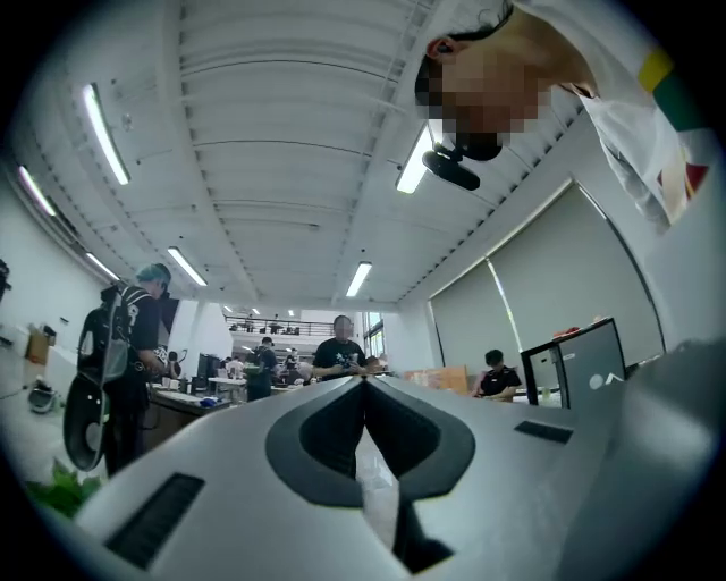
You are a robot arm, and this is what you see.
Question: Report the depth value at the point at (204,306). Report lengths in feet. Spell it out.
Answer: Eleven feet.

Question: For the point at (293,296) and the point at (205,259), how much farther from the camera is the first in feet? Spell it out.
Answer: Five feet.

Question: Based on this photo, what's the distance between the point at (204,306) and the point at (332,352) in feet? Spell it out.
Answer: Thirteen feet.

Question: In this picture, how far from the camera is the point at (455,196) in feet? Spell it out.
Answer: Six feet.

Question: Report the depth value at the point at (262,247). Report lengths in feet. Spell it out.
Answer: Eight feet.

